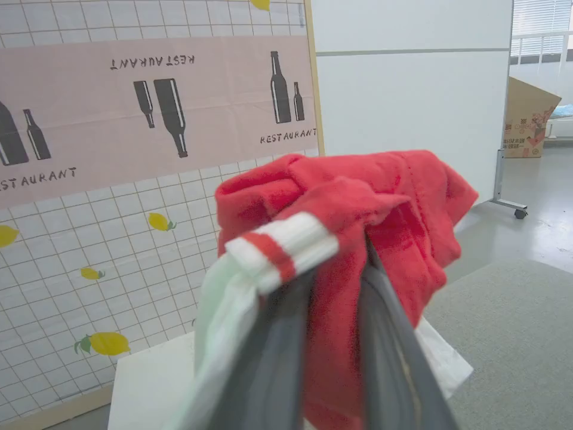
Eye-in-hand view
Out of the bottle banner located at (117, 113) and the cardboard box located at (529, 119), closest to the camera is the bottle banner.
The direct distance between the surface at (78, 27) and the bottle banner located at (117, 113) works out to 0.18 meters.
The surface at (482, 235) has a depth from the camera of 1.43 meters.
